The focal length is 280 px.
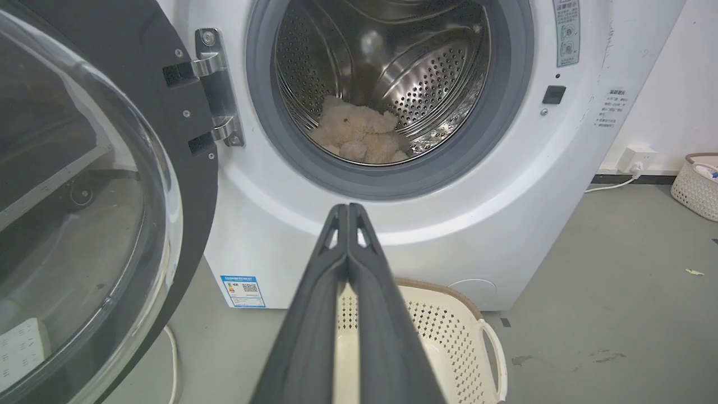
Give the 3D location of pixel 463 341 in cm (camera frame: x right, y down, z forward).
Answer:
(19.0, 25.9, 47.6)

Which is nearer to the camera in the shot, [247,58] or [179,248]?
[179,248]

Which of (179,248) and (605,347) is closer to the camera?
(179,248)

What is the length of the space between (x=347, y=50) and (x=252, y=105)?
37.7 centimetres

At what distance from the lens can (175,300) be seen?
0.327 meters

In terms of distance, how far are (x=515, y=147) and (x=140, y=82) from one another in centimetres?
43.4

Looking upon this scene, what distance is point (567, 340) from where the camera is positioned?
563mm

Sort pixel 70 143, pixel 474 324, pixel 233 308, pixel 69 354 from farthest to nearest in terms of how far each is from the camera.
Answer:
1. pixel 233 308
2. pixel 474 324
3. pixel 69 354
4. pixel 70 143

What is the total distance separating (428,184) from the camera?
1.352 feet

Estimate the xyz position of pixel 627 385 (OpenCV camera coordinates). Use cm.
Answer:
(52.2, 36.6, 48.5)

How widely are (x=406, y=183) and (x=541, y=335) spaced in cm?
48.0

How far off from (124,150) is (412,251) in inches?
15.89

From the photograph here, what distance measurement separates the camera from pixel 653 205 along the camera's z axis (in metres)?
0.919

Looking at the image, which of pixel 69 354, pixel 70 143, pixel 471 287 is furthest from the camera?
pixel 471 287

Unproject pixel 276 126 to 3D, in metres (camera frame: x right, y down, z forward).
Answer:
(-0.105, -0.091, 0.364)

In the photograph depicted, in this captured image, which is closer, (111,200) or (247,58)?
(111,200)

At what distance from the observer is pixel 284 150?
384 mm

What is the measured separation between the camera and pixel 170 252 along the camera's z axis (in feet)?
0.740

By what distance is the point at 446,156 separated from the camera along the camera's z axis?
1.384 feet

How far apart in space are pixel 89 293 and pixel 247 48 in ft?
0.982

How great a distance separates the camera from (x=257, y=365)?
52.7 centimetres

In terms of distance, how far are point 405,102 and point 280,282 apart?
503mm

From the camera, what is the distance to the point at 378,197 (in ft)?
1.414
